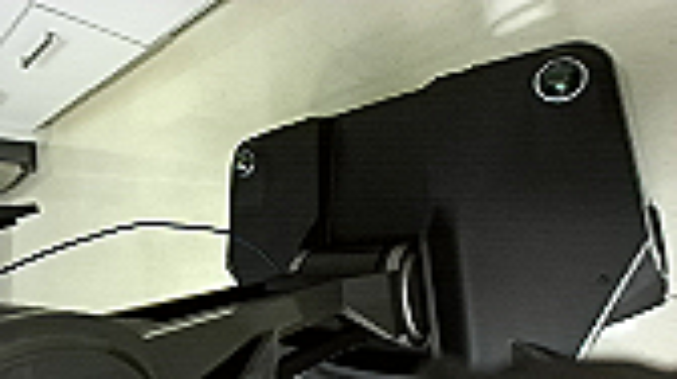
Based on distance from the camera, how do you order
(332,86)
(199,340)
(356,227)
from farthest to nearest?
(332,86), (356,227), (199,340)

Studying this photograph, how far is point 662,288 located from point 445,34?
0.626m

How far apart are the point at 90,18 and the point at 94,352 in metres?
1.326

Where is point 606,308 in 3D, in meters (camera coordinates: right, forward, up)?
(0.290, 0.392, -0.129)

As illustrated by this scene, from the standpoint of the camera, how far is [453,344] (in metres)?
0.466

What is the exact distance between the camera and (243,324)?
264 millimetres

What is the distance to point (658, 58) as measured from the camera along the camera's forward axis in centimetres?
61.0

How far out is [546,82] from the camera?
1.468 ft

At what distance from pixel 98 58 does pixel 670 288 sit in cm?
175.0

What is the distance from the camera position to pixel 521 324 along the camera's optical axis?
0.436 m

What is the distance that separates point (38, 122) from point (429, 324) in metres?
2.316

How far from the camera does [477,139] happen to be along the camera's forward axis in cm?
48.1

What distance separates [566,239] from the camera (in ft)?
1.387

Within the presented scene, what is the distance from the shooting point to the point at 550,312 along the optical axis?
423 millimetres

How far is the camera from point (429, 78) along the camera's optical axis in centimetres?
82.6

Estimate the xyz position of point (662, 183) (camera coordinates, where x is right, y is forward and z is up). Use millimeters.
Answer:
(529, 591, 9)

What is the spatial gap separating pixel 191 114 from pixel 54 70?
2.096ft

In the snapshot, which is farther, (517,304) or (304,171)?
(304,171)

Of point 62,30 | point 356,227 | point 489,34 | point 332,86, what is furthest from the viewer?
point 62,30

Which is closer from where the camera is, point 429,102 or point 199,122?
point 429,102

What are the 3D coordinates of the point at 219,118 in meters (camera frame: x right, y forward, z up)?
(-0.388, 1.200, 0.231)

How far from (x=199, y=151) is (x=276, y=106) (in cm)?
36.9
